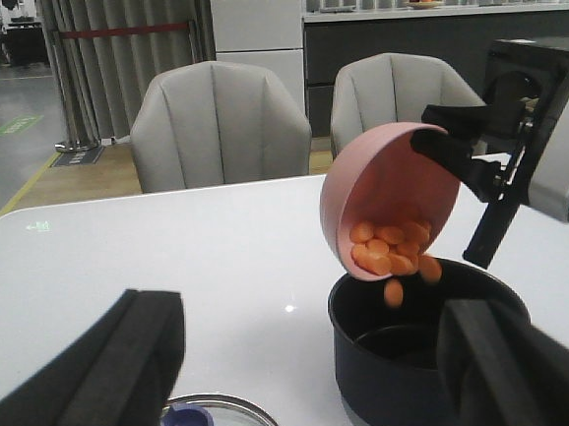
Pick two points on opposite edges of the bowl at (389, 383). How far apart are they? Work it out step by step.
True size ≈ 17.1 cm
Edge pixels: (364, 420), (453, 261)
Apparent size = √((453 - 364)² + (420 - 261)²) = 182 px
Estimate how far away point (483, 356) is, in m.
0.09
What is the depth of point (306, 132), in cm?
133.8
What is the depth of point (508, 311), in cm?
9.7
